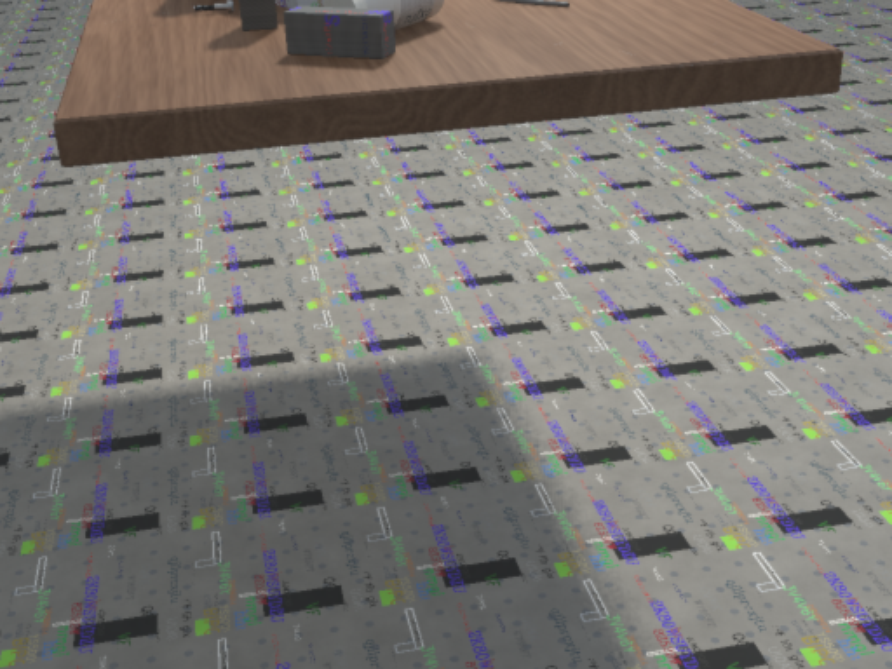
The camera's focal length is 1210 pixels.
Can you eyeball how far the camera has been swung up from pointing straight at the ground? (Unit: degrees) 64
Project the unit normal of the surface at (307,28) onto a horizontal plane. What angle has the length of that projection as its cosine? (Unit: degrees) 0
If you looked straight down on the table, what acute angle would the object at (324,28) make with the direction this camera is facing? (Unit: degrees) 67
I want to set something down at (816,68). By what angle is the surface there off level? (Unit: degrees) 90
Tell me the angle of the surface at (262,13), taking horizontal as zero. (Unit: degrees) 90
